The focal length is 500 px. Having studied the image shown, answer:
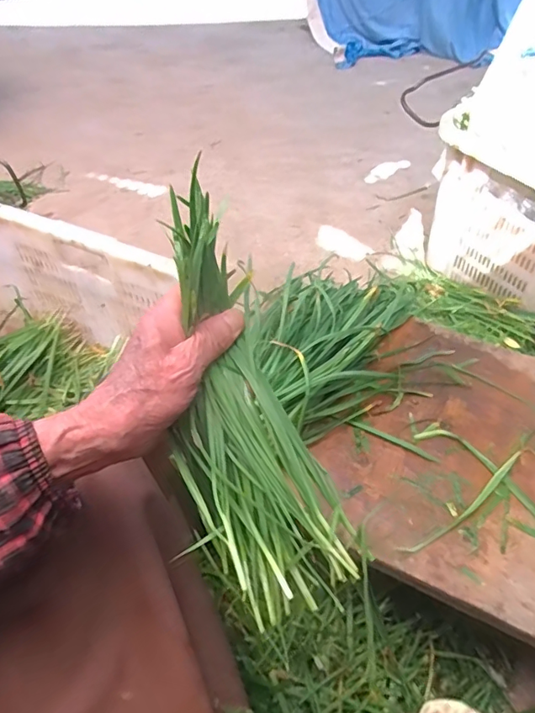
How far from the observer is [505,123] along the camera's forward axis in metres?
0.91

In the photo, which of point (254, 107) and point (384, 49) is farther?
point (384, 49)

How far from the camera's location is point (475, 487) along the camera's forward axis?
0.56 metres

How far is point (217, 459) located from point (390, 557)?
0.28m

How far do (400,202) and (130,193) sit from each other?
2.577 ft

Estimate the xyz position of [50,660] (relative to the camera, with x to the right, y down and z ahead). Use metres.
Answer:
(-0.158, 0.221, 0.363)

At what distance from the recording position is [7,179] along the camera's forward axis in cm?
150.4

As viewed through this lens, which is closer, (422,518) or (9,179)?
(422,518)

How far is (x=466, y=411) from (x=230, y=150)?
1316mm

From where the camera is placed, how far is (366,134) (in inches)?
67.33

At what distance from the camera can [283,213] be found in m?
1.40

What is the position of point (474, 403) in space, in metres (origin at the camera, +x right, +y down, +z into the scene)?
(0.265, 0.060, 0.637)

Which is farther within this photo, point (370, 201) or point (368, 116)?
point (368, 116)

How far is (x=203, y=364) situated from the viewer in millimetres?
334

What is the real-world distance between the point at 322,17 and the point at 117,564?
2.57m

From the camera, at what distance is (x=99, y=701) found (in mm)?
367

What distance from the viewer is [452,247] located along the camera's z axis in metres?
1.12

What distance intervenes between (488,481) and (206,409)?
38.3 centimetres

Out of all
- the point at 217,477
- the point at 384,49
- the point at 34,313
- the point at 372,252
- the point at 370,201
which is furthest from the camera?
the point at 384,49

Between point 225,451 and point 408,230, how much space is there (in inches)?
45.42

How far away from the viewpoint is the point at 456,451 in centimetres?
59.4

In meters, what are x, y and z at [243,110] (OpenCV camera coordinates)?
(-0.089, -0.917, 1.858)

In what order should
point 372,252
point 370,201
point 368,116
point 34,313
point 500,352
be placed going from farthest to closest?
point 368,116, point 370,201, point 372,252, point 34,313, point 500,352
